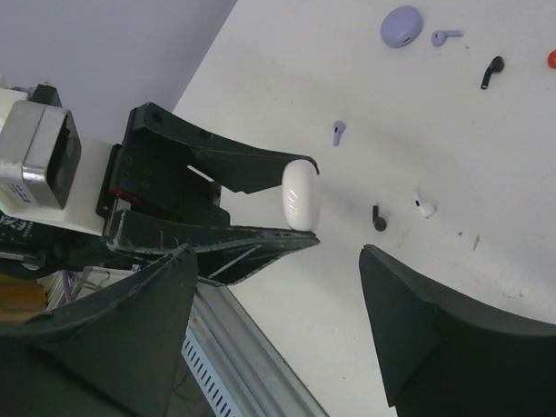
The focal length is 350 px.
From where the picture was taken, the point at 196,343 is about 0.52 m away.
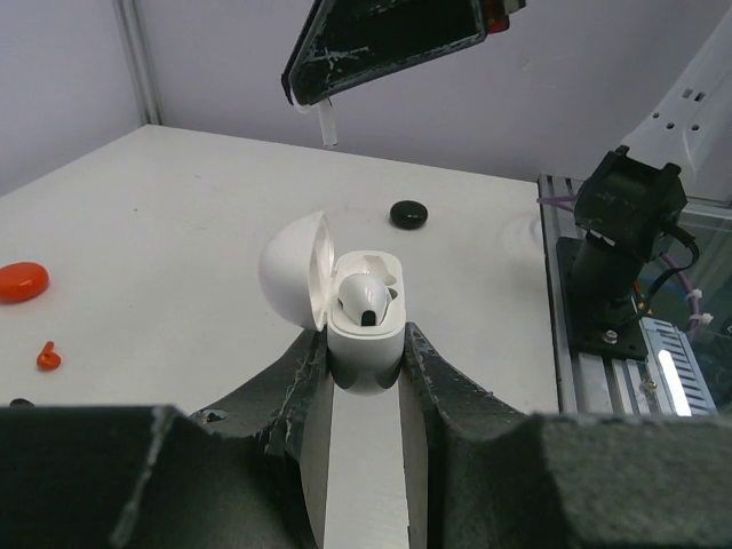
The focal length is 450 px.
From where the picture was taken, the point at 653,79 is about 0.63 m away.
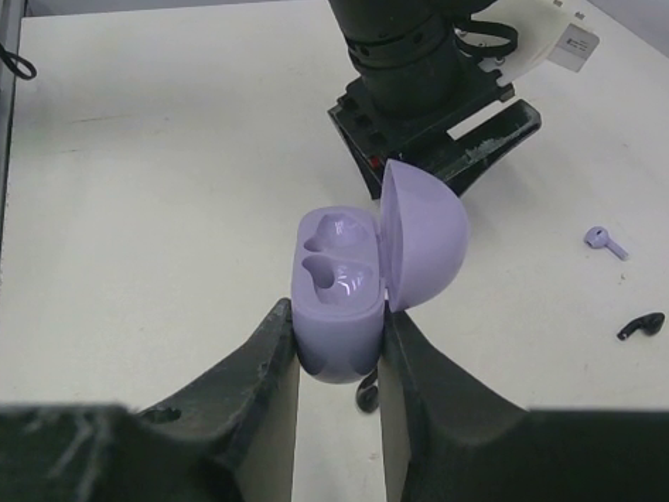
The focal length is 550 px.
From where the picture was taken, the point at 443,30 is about 0.28 m away.
